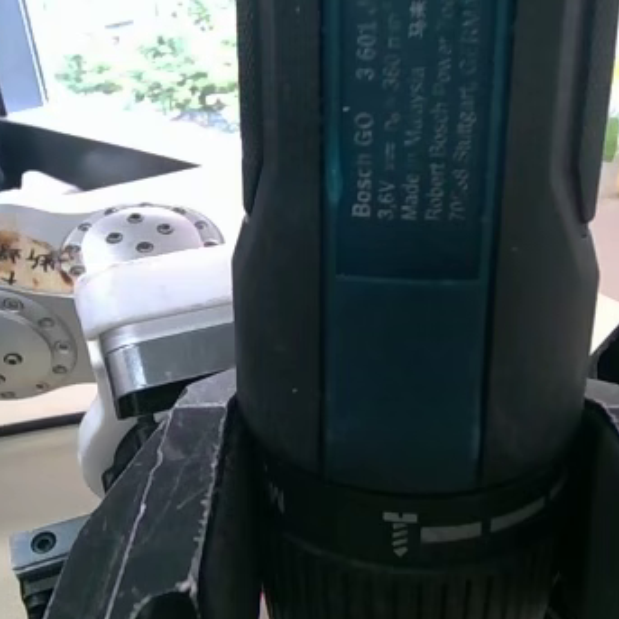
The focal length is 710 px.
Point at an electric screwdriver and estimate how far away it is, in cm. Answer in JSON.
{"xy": [428, 24], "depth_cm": 5.7}
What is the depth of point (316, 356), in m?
0.066
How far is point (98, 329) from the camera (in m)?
0.149
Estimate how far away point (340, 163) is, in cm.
6.1
